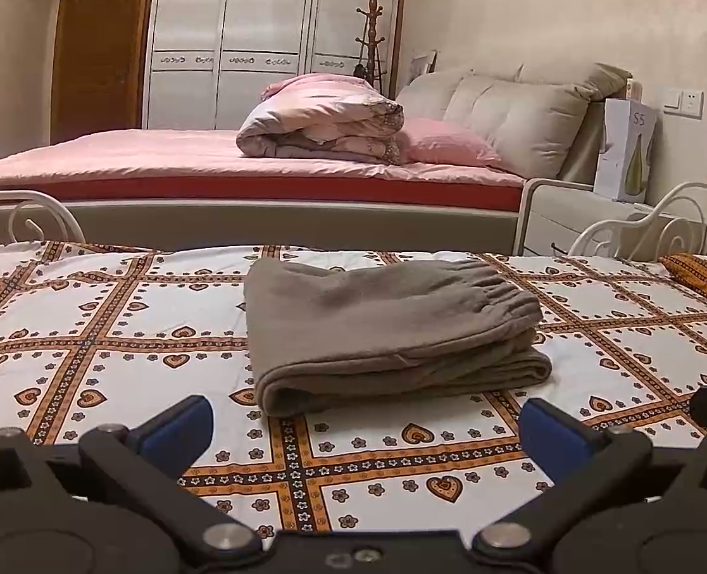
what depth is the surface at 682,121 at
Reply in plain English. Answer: Looks like 1.17m.
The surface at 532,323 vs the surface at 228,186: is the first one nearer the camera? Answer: Yes.
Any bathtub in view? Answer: No.
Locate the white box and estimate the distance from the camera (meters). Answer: 627,158, 1.30m
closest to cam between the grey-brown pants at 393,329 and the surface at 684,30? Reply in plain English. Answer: The grey-brown pants at 393,329 is nearer.
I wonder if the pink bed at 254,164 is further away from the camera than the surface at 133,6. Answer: No.
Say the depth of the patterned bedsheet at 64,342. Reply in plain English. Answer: It's roughly 0.43m from the lens.
